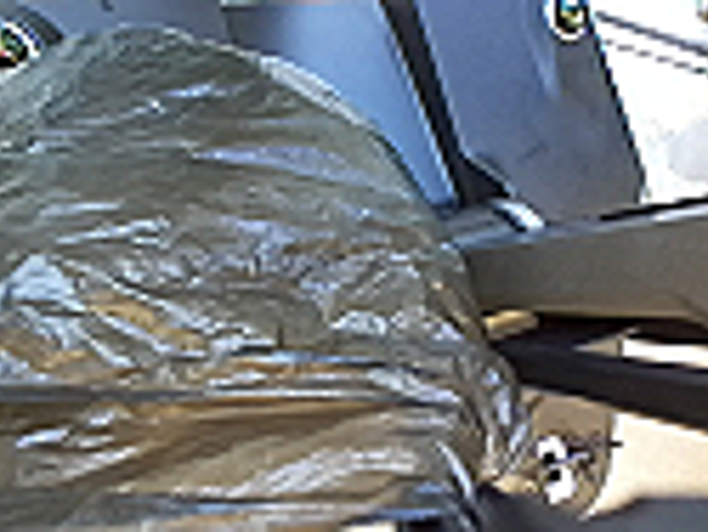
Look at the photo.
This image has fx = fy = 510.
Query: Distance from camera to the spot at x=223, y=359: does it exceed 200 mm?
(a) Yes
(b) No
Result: (b)
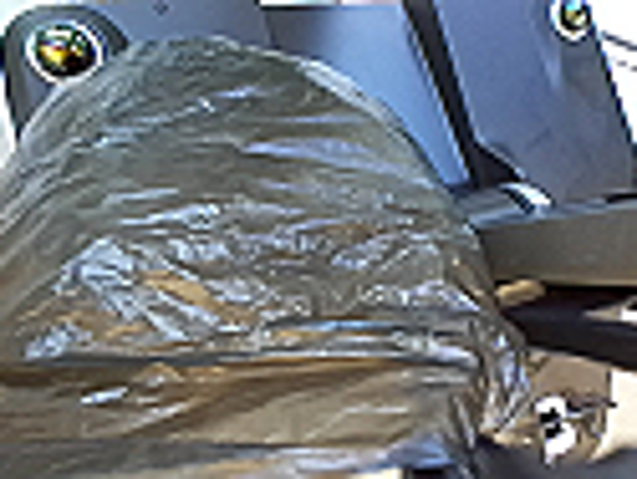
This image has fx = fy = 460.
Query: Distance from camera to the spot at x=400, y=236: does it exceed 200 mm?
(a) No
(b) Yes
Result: (a)
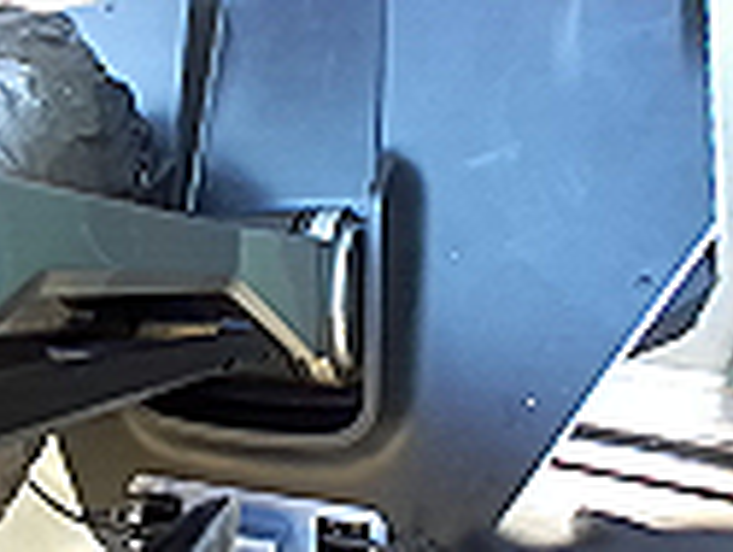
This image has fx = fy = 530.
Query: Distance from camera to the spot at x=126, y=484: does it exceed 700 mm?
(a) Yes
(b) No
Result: (b)
